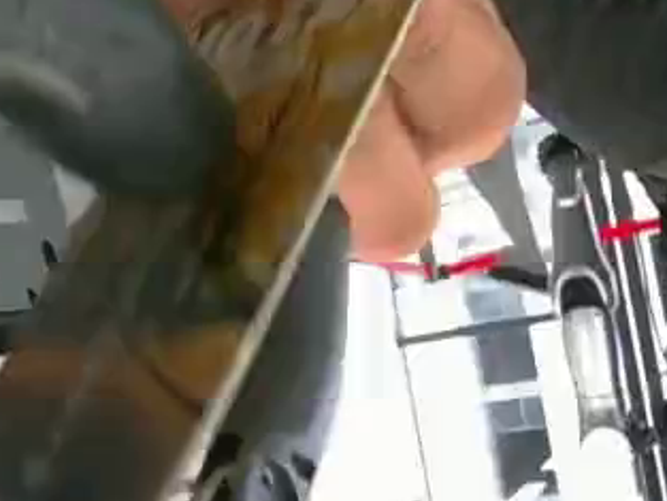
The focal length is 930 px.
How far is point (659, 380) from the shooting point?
1770 millimetres

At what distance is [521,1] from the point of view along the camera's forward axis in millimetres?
601

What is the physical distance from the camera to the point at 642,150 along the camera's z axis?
0.660 meters

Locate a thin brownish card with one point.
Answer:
[177, 267]

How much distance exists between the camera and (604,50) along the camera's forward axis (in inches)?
23.96

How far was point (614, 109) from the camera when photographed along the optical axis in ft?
2.078

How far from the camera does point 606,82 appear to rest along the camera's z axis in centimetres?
62.1
